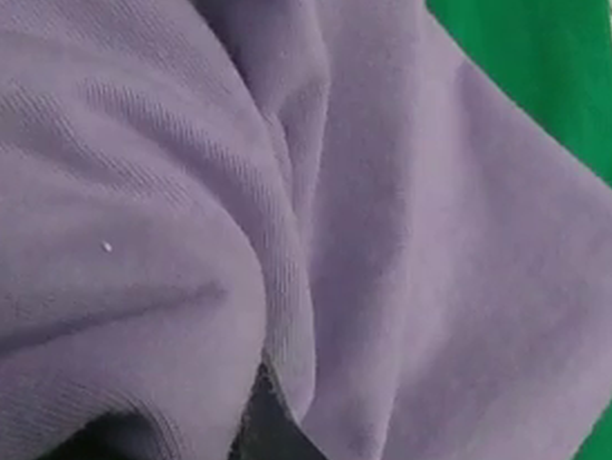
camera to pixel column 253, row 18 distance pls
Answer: 5.2in
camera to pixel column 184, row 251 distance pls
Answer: 4.1in
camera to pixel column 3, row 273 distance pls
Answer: 3.6in
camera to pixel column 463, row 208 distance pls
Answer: 7.2in
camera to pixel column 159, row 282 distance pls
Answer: 4.0in
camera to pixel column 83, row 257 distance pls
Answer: 3.8in
